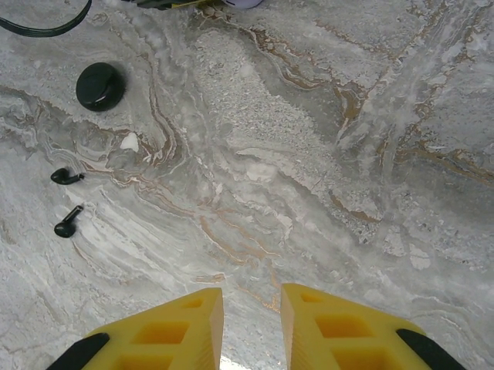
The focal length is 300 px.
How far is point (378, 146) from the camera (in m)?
0.216
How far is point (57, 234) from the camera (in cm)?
27.9
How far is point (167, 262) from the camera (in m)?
0.249
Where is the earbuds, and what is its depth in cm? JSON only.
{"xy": [66, 177], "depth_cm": 29.7}
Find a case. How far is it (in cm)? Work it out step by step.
Position in the image: (101, 86)
Endpoints: (87, 109), (113, 66)
Apparent span = sqrt((113 - 87)**2 + (109 - 66)**2) = 50 px
Actual span ~ 4.9 cm
Depth = focal length * actual span / apparent span = 300 * 4.9 / 50 = 29.4 cm
